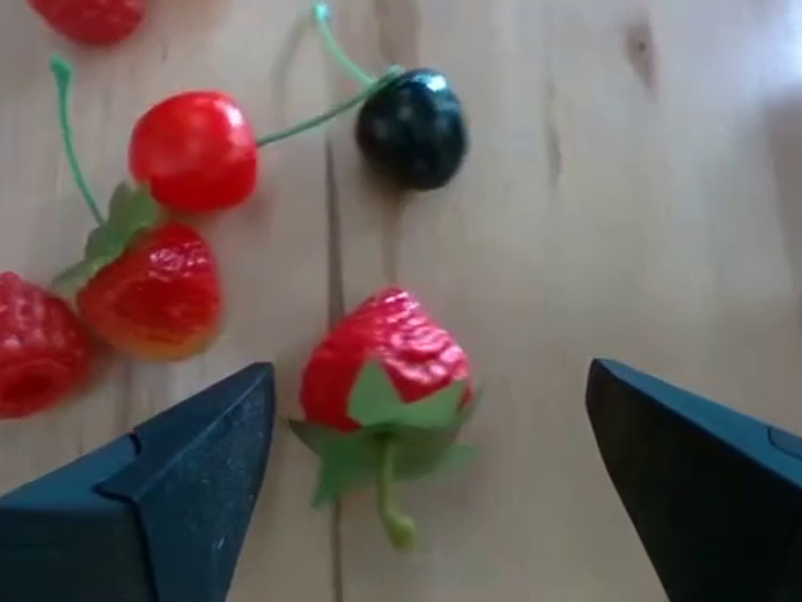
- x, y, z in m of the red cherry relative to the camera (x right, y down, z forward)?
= -0.037, -0.027, 0.101
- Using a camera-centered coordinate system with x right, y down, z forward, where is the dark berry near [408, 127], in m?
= 0.003, -0.034, 0.110
